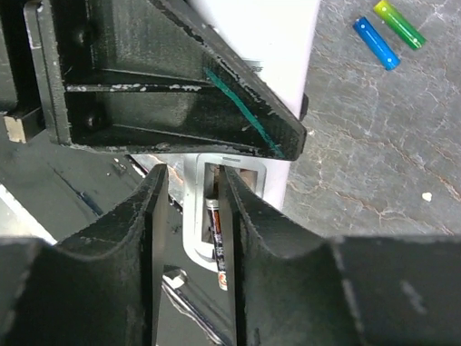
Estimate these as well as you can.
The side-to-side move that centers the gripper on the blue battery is 0.12 m to the right.
